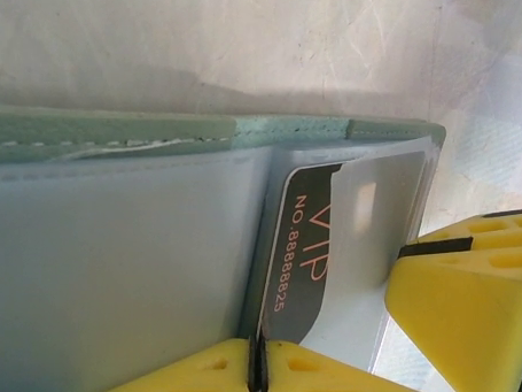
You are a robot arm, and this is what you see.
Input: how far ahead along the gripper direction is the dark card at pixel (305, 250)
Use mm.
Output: 15 mm
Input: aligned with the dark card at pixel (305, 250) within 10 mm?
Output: nope
